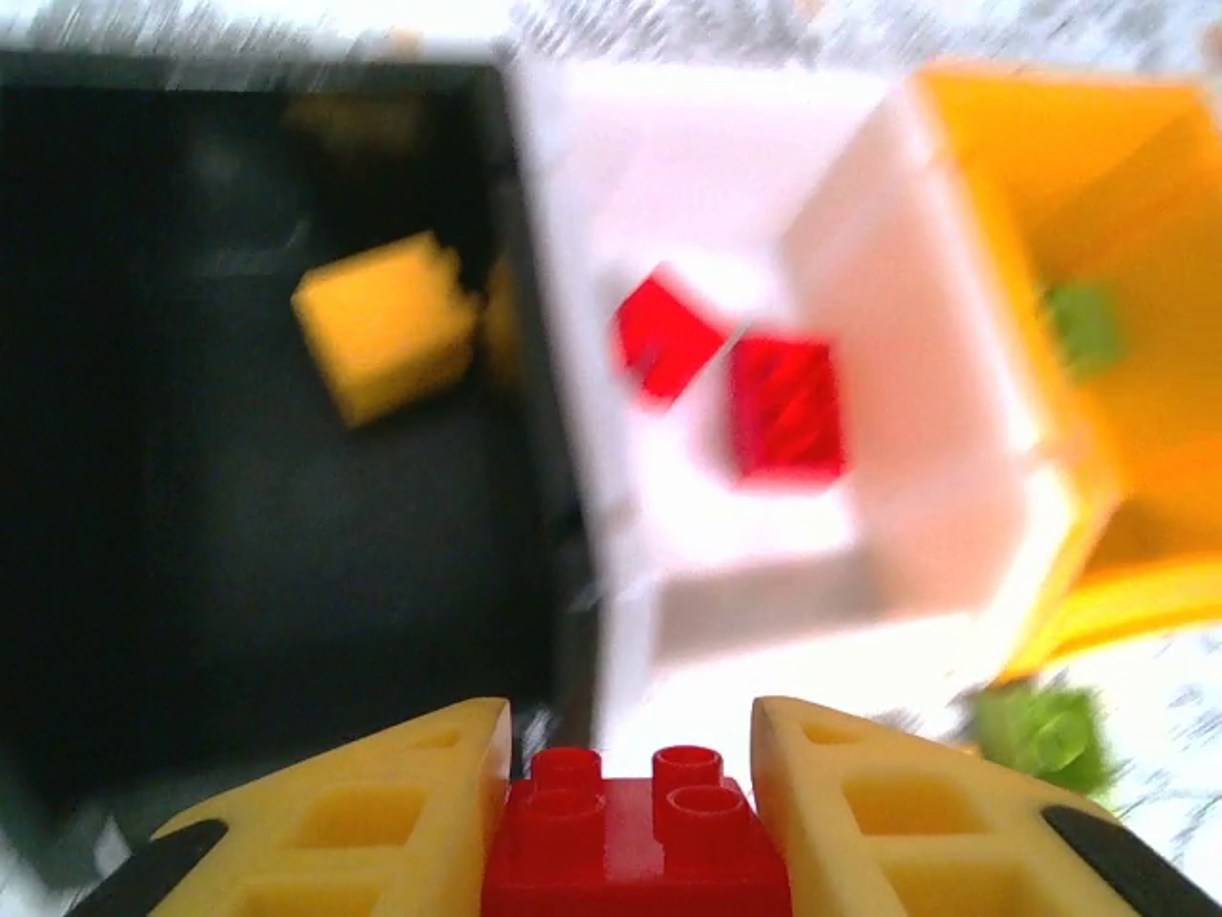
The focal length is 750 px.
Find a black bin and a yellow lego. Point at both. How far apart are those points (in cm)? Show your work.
Black bin: pixel (249, 583), depth ≈ 20.7 cm
Yellow lego: pixel (388, 316), depth ≈ 20.8 cm
Gap in the image plane ≈ 8.5 cm
Depth gap = 20.8 - 20.7 = 0.1 cm
Straight-line distance = sqrt(gap in the image plane^2 + depth gap^2) = sqrt(8.5^2 + 0.1^2) = 8.5 cm
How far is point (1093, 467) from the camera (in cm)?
19.0
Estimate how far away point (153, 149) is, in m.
0.18
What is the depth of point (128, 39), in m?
0.25
